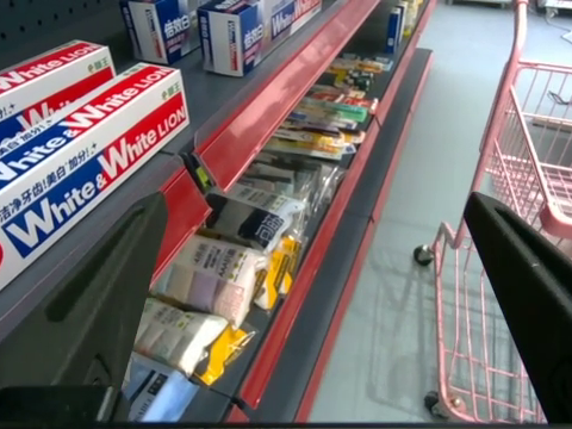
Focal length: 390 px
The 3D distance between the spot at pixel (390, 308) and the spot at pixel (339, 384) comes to 30.8 cm.
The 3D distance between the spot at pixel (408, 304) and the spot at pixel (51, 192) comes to 121.5 cm.
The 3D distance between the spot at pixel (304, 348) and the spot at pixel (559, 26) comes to 318.3 cm.
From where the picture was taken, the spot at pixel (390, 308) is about 125.0 cm away.
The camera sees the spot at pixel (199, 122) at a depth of 31.3 cm.
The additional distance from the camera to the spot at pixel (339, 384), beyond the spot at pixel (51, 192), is 86.3 cm.
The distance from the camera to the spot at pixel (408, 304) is 126.4 cm.
